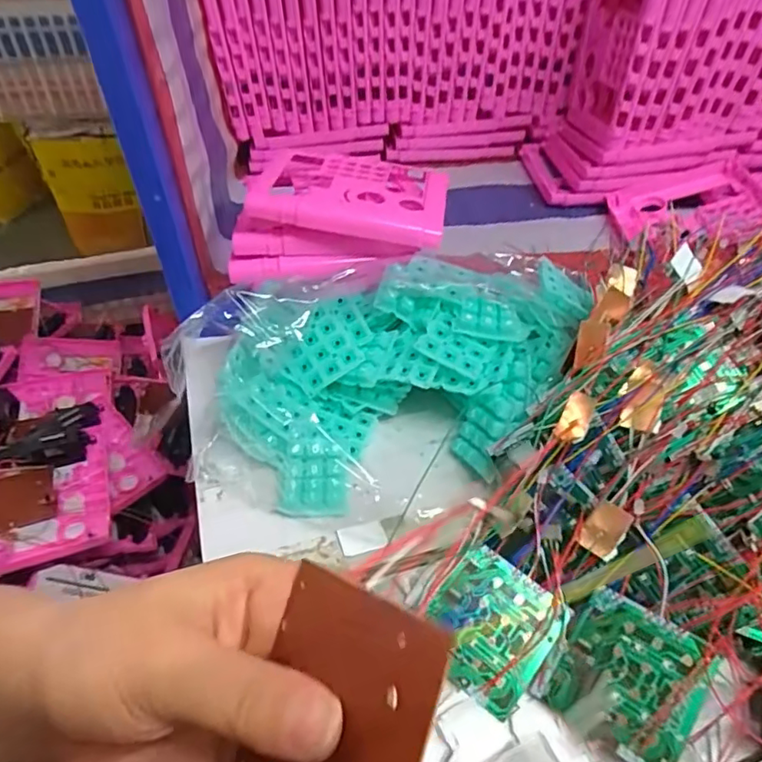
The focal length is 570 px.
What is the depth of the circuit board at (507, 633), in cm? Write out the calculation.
Edges: (530, 578), (452, 684)
Real size ≈ 7.7 cm
Apparent size = √((530 − 452)² + (684 − 578)²) = 132 px
Distance = focal length × real size / apparent size = 570 × 7.7 / 132 = 33.2 cm
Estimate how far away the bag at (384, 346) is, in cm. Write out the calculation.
Edges: (167, 378), (593, 303)
Real size ≈ 31.8 cm
Apparent size = √((593 − 167)² + (378 − 303)²) = 433 px
Distance = focal length × real size / apparent size = 570 × 31.8 / 433 = 41.9 cm
